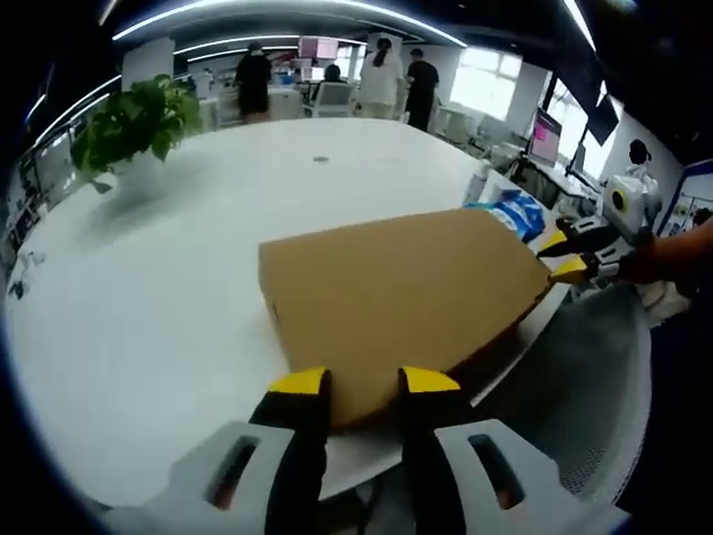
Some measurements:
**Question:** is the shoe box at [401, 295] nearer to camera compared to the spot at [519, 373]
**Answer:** yes

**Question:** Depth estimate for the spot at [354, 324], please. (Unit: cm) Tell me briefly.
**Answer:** 14.1 cm from the camera.

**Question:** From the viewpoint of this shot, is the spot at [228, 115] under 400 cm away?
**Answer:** yes

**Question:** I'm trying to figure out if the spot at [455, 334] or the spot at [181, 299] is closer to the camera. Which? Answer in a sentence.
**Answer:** The spot at [455, 334] is nearer.

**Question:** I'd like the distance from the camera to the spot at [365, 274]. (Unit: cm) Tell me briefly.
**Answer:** About 17.1 cm from the camera.

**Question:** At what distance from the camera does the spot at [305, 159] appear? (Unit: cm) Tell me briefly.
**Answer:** Around 55.6 cm.

